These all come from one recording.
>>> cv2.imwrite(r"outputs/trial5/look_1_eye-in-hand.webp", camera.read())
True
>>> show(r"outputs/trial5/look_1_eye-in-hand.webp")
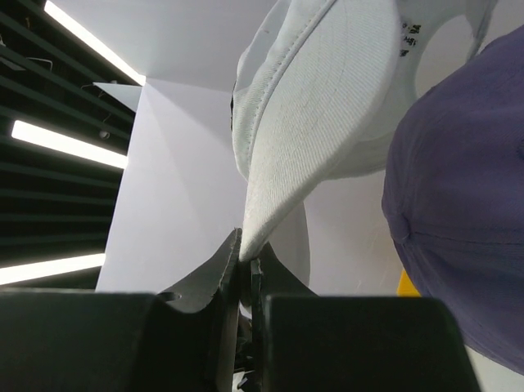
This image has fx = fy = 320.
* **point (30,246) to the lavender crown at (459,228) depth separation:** 220.2 centimetres
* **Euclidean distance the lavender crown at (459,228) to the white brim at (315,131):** 7.1 centimetres
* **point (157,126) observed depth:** 105.0 centimetres
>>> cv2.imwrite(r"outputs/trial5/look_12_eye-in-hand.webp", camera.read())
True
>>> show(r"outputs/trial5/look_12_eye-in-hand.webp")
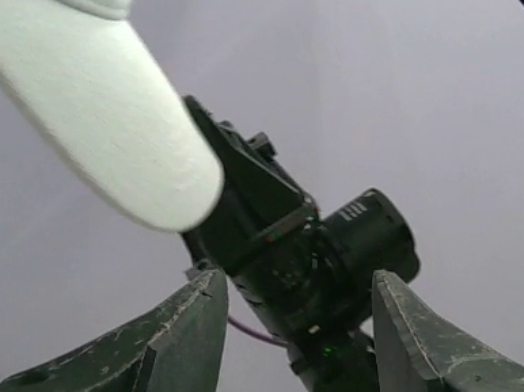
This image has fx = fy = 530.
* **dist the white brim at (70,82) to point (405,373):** 11.9 centimetres
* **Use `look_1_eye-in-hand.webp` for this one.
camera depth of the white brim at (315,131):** 11.0 centimetres
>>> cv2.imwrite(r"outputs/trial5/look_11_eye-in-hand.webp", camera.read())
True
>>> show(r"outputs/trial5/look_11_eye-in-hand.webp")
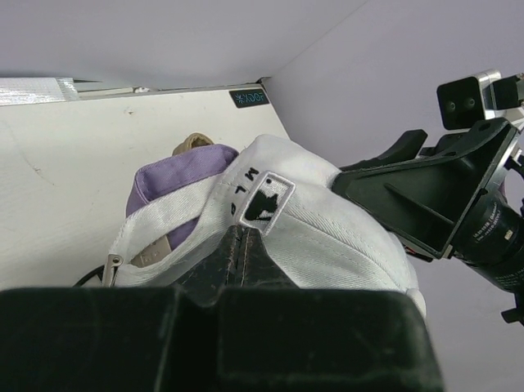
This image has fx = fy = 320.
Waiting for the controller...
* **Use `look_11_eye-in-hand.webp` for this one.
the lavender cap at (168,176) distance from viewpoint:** 16.3 centimetres
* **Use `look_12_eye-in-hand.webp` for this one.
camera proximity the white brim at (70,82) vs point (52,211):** The white brim at (70,82)
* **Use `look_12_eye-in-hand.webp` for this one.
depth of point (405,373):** 8.5 centimetres
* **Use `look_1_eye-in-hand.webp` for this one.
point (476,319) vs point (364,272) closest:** Point (476,319)
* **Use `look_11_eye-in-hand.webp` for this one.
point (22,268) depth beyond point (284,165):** 9.6 centimetres
